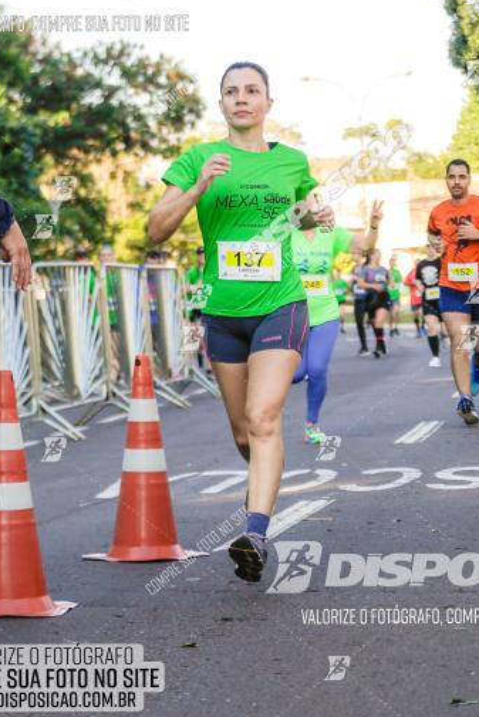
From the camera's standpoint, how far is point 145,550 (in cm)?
800

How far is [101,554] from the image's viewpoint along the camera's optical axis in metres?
8.23

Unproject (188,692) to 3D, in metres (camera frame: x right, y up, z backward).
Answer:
(-0.15, -1.00, -5.33)

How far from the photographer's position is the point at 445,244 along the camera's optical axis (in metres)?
14.6

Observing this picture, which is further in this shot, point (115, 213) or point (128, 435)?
point (115, 213)

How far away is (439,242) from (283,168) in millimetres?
6967

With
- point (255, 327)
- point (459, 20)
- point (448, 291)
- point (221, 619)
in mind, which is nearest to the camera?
point (221, 619)

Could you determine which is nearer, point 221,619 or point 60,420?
point 221,619

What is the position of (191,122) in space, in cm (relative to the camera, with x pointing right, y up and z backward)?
(-126, 614, -4658)

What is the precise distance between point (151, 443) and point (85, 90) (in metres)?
38.9

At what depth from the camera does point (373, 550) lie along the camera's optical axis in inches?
316

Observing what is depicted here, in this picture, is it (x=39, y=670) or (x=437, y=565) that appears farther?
(x=437, y=565)

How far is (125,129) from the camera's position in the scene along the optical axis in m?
46.2

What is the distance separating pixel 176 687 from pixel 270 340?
2483 mm

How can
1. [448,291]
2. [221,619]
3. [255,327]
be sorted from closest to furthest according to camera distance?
[221,619] < [255,327] < [448,291]

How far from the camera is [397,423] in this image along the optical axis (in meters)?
15.5

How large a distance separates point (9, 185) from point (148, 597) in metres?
36.5

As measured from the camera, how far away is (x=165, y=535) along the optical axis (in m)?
8.01

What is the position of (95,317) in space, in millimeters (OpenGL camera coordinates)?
(-1409, 404, -17544)

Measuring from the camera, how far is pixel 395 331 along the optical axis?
47.1 metres

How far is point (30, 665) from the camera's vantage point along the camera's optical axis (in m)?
5.69

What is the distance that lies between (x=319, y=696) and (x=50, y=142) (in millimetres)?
41595

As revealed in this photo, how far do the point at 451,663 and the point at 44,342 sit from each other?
10.9m
